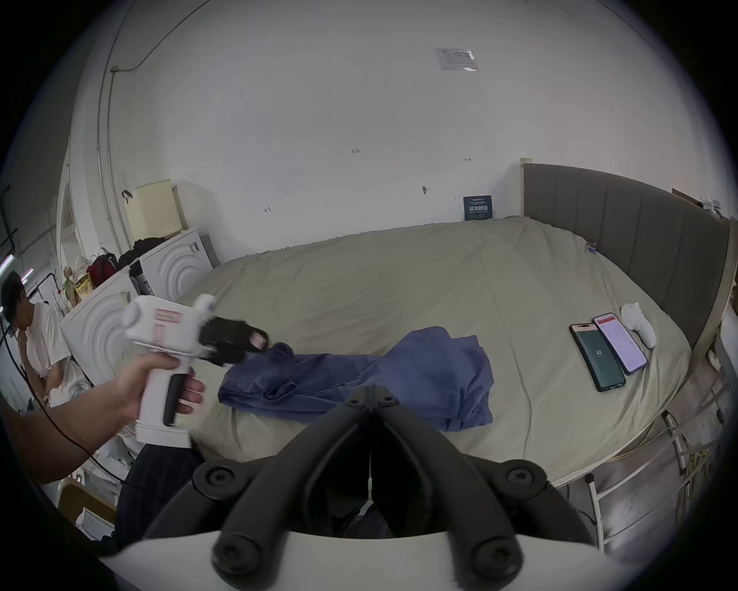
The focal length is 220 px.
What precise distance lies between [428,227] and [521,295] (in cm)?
71.3

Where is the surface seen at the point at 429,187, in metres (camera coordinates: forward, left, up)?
(1.100, -0.335, 0.603)

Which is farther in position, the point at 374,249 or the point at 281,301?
the point at 374,249

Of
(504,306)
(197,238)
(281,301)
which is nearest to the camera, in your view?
(504,306)

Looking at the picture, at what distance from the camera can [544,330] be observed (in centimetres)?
33.8

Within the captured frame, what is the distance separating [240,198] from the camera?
4.032ft

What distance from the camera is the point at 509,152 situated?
35.45 inches

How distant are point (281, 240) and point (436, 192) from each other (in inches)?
40.19

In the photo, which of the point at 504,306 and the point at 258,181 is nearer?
the point at 504,306

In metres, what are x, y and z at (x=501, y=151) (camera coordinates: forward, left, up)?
(0.907, -0.744, 0.816)

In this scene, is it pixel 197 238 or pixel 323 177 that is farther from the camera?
pixel 197 238

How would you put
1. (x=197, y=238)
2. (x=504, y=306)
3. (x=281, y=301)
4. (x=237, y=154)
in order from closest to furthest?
(x=504, y=306) < (x=281, y=301) < (x=237, y=154) < (x=197, y=238)

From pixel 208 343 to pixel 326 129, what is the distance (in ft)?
4.044

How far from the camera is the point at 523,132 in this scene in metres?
0.807

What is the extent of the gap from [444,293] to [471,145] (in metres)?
0.997

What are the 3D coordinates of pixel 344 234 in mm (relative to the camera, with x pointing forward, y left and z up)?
(1299, 153, 375)

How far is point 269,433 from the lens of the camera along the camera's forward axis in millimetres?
282

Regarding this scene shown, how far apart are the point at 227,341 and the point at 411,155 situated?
1.198 metres

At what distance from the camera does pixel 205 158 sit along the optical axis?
3.511 feet

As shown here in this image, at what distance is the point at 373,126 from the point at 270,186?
72.0 cm

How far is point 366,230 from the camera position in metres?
1.269

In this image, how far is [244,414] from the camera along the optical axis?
1.029 ft

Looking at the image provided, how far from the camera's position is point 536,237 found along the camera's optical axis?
2.181 feet
